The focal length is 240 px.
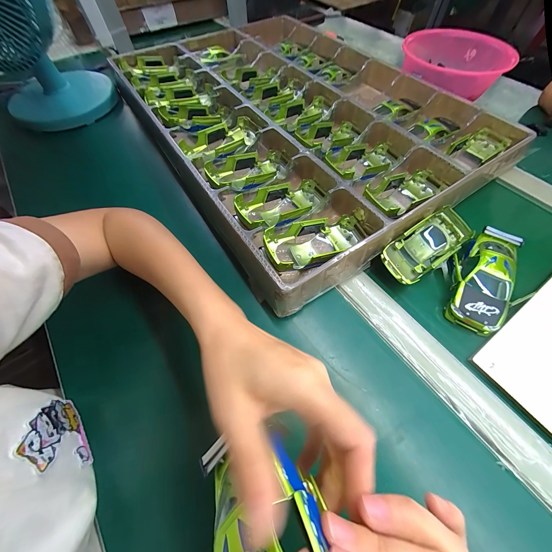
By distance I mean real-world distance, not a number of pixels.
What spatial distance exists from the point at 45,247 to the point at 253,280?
7.18 inches

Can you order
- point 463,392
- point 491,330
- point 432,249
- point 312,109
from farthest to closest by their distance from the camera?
point 312,109 > point 432,249 > point 491,330 > point 463,392

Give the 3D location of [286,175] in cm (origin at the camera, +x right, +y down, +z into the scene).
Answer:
(1.7, -15.3, 36.2)

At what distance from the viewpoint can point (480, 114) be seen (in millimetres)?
372

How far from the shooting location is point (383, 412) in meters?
0.232

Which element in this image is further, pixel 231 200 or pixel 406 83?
pixel 406 83

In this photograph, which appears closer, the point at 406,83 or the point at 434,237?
the point at 434,237

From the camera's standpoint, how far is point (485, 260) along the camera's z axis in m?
0.271

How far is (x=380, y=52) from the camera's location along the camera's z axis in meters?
0.711

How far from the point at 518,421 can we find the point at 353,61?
2.342 feet

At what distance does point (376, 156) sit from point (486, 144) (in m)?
0.179

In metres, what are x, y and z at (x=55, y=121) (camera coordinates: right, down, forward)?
(-0.414, -0.291, 0.446)

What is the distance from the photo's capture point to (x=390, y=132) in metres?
0.366

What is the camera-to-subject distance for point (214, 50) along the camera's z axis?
535mm

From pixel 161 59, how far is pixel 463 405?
0.762 metres

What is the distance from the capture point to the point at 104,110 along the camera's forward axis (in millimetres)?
448

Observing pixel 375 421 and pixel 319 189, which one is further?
pixel 319 189

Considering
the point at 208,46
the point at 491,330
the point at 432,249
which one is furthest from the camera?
the point at 208,46

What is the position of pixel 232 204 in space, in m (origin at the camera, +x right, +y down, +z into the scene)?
(-0.062, -0.101, 0.336)

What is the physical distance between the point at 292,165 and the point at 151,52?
0.447 meters

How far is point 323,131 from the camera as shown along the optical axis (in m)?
0.394

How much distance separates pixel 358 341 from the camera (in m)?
0.259

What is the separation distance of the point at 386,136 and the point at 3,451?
523 mm
